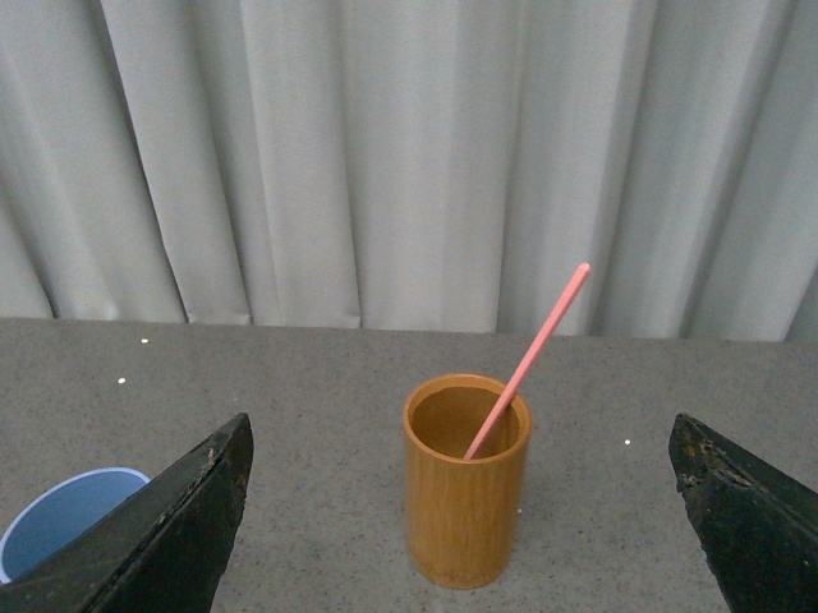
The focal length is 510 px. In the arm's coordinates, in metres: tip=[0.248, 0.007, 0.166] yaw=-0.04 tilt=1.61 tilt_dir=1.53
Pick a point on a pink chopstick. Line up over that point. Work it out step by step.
Pink chopstick: pixel (583, 271)
Where the gripper would land: below the picture
Error right in the picture ≈ 0.095 m
Error up in the picture ≈ 0.203 m
Picture right, in the arm's axes = (cos(yaw), sin(yaw)) = (cos(-0.04), sin(-0.04)) = (0.999, -0.040)
Picture up, in the arm's axes = (-sin(yaw), cos(yaw)) = (0.040, 0.999)
Move = error right * picture right + error up * picture up = 0.095 * (0.999, -0.040) + 0.203 * (0.040, 0.999) = (0.103, 0.199) m
Goal = tip + move = (0.248, 0.007) + (0.103, 0.199) = (0.351, 0.206) m
Length of the move = sqrt(0.103^2 + 0.199^2) = 0.224 m
Lined up before moving (within 0.02 m)? 0.224 >= 0.02, so no
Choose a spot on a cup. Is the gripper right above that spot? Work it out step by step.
Cup: pixel (462, 501)
Where the gripper would land: below the picture
Error right in the picture ≈ 0.018 m
Error up in the picture ≈ 0.139 m
Picture right, in the arm's axes = (cos(yaw), sin(yaw)) = (cos(-0.04), sin(-0.04)) = (0.999, -0.040)
Picture up, in the arm's axes = (-sin(yaw), cos(yaw)) = (0.040, 0.999)
Move = error right * picture right + error up * picture up = 0.018 * (0.999, -0.040) + 0.139 * (0.040, 0.999) = (0.024, 0.138) m
Goal = tip + move = (0.248, 0.007) + (0.024, 0.138) = (0.272, 0.145) m
Length of the move = sqrt(0.024^2 + 0.138^2) = 0.140 m
Lined up (within 0.02 m)? 0.140 >= 0.02, so no
